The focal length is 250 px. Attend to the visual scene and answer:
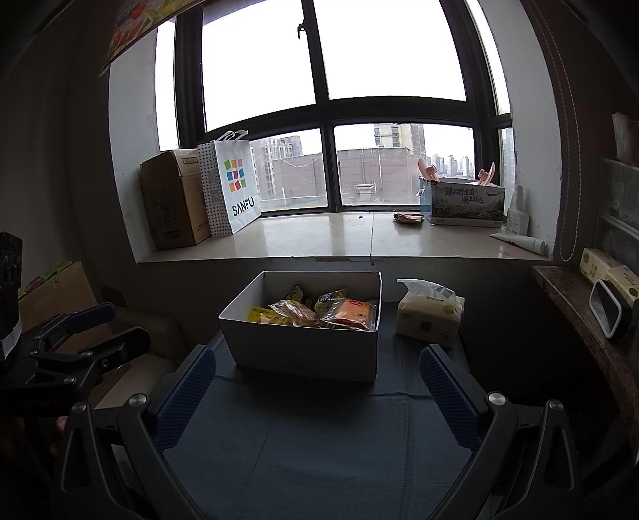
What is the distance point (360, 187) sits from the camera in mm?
1074

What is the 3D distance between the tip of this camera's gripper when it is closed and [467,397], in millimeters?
82

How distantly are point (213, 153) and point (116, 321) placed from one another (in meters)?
0.935

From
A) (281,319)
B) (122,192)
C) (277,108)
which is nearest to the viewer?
(281,319)

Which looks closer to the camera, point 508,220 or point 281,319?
point 281,319

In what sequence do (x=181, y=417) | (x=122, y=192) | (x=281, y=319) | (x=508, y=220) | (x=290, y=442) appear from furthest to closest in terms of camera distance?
1. (x=122, y=192)
2. (x=508, y=220)
3. (x=281, y=319)
4. (x=290, y=442)
5. (x=181, y=417)

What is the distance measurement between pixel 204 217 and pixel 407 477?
1.043 metres

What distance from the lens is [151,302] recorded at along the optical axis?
90.2cm

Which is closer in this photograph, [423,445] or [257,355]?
[423,445]

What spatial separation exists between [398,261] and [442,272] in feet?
0.390

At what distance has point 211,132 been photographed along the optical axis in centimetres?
107.3

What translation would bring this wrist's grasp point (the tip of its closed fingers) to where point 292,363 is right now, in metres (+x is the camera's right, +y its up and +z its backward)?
(-0.041, -0.121, -0.298)

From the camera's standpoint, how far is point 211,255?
74.5 centimetres

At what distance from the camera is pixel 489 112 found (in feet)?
2.214

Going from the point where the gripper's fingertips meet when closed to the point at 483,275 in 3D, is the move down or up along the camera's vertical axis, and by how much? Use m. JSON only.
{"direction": "up", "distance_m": 0.039}

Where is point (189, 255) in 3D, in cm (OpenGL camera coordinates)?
(-45.2, 7.8, -79.7)

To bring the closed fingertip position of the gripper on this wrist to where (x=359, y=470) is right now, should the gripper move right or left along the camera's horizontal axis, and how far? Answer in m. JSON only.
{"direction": "right", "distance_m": 0.059}

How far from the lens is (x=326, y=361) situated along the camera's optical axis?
1.326 feet

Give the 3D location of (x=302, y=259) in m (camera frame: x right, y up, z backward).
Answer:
(-0.033, 0.046, -0.637)

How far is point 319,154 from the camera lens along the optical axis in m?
1.041

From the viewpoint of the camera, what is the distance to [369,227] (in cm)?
82.4

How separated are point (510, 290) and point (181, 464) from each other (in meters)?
0.831

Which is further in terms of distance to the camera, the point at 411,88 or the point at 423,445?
the point at 411,88

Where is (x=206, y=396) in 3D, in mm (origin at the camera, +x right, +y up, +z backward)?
(-208, -229, -398)

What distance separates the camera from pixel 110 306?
0.607ft

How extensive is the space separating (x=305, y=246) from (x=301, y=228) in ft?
0.680

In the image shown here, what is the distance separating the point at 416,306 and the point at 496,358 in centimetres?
46.8
